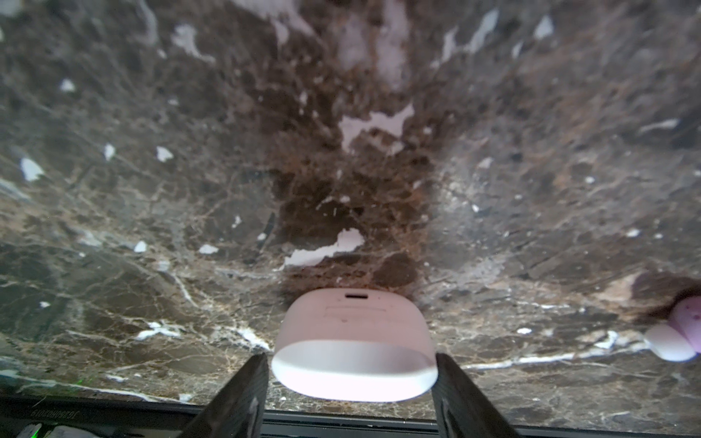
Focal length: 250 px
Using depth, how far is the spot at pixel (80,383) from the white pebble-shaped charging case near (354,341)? 8.2 inches.
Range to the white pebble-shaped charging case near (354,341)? 3.0 inches.
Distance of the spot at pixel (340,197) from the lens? 3.0 inches.
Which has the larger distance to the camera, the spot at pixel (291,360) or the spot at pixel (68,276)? The spot at pixel (68,276).
